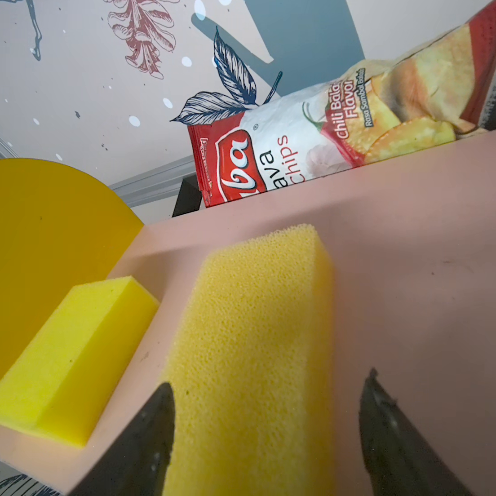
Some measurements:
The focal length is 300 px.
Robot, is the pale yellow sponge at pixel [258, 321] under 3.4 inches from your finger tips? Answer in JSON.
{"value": true}

